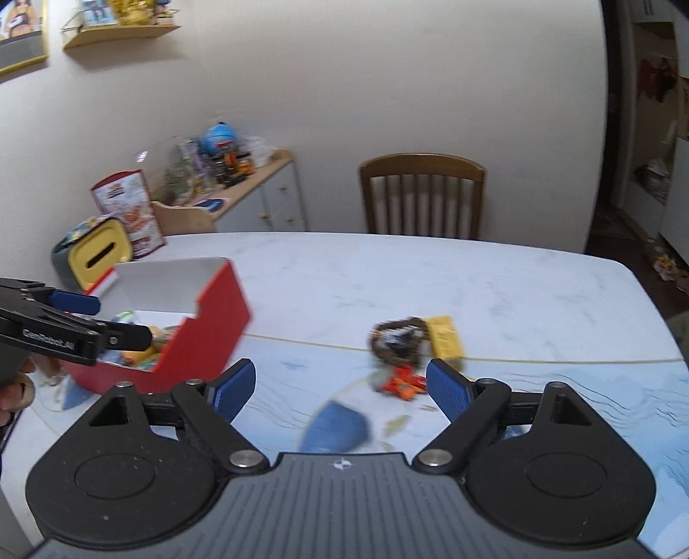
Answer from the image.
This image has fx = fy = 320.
How far is point [549, 121] beyond the orange charm seen at [403, 385] as seen from the camera in cm? Answer: ~54.4 cm
Estimate the true distance between point [288, 228] and the orange charm seen at [403, 385]. Answer in cm. Answer: ~99.9 cm
I want to know how far point [342, 110] is from point [521, 369]. Answer in cm. Answer: ~108.1 cm
Along the viewing direction, how far away is point [288, 228] in cm? Answer: ~123.6 cm
I wonder if point [246, 62] is further away from the camera than point [182, 403]. (Y/N) Answer: Y
Given point [521, 369] and point [342, 110], return the one closer to the camera. Answer: point [521, 369]
